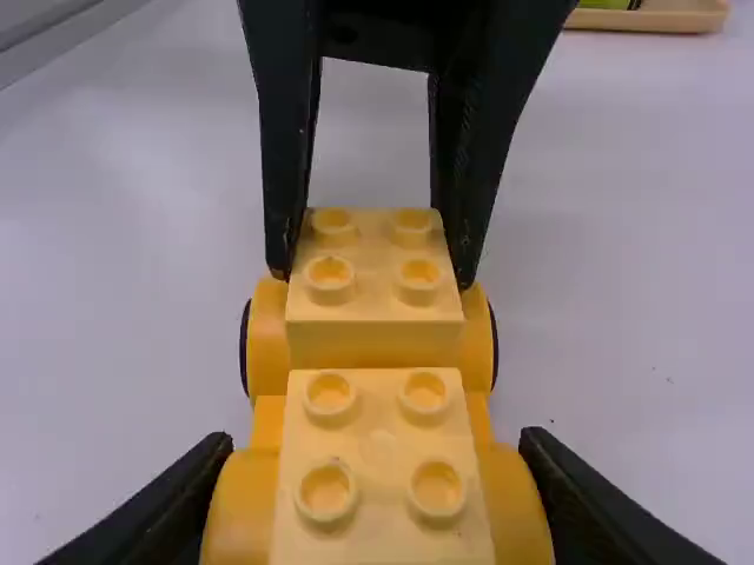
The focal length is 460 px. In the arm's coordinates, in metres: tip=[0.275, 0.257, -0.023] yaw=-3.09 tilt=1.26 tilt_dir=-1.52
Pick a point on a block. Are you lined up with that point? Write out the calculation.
Block: pixel (381, 483)
Going straight down, the gripper lands at: (381, 457)
Offset right in the picture ≈ -0.001 m
Offset up in the picture ≈ -0.014 m
Picture right, in the arm's axes = (cos(yaw), sin(yaw)) = (cos(-3.09), sin(-3.09)) = (-0.999, -0.052)
Picture up, in the arm's axes = (-sin(yaw), cos(yaw)) = (0.052, -0.999)
Move = offset right * picture right + offset up * picture up = -0.001 * (-0.999, -0.052) + (-0.014) * (0.052, -0.999) = (0.000, 0.014) m
Goal = tip + move = (0.275, 0.257) + (0.000, 0.014) = (0.275, 0.271) m
Length of the move = sqrt(0.000^2 + 0.014^2) = 0.014 m
Lined up (within 0.02 m)? 0.014 < 0.02, so yes
